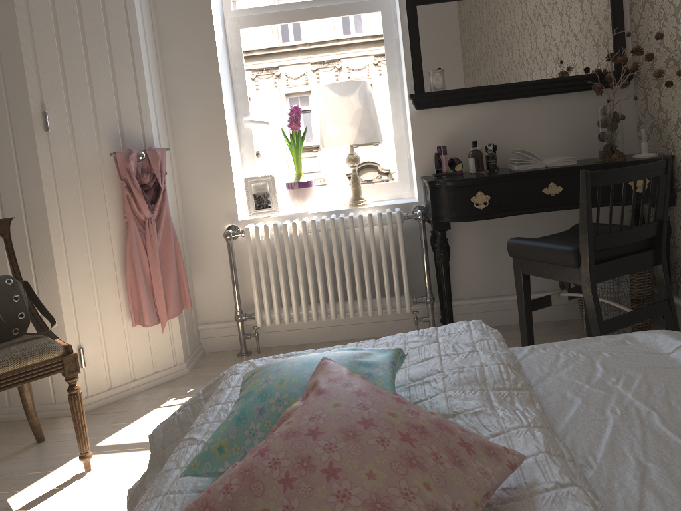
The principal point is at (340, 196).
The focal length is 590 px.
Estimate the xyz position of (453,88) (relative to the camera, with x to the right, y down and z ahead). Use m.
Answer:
(0.58, -0.55, 2.98)

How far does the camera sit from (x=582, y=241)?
6.63 ft

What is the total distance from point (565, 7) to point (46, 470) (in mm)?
3003

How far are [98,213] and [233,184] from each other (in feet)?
2.33

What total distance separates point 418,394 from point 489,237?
1.98 metres

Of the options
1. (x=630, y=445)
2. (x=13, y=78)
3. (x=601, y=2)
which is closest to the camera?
(x=630, y=445)

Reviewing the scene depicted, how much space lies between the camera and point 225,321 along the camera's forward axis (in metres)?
3.15

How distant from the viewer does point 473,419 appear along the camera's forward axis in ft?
3.36

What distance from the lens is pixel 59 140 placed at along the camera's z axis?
251 cm

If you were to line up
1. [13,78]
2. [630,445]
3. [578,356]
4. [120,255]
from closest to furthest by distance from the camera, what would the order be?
[630,445], [578,356], [13,78], [120,255]

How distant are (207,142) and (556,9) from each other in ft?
6.20

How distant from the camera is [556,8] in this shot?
2.92m

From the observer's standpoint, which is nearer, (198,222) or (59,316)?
(59,316)

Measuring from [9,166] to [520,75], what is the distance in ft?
7.86

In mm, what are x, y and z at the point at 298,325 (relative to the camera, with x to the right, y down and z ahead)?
(-222, 689, 3128)

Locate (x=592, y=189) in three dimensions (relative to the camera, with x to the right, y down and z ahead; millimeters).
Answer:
(1124, -32, 2614)

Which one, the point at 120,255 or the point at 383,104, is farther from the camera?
the point at 383,104

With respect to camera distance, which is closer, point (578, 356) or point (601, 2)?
point (578, 356)

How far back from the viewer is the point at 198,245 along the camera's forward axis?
10.3 ft

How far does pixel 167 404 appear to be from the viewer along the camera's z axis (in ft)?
8.34

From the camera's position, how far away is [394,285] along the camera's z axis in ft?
9.61

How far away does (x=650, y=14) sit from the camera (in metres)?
2.71

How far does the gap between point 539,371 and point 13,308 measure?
1744 millimetres
